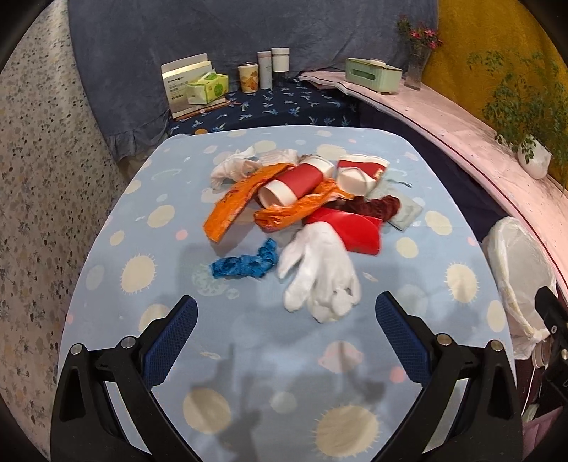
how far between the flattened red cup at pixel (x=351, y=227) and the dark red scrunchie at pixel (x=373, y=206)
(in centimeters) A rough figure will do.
Approximately 4 cm
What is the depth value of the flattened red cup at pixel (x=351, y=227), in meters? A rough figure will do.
Approximately 0.25 m
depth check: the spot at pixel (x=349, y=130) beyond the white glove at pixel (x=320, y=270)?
Yes
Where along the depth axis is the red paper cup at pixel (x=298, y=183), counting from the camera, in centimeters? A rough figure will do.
Approximately 26 cm
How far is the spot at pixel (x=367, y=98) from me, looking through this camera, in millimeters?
Approximately 606 mm
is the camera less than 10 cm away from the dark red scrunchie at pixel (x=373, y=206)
No
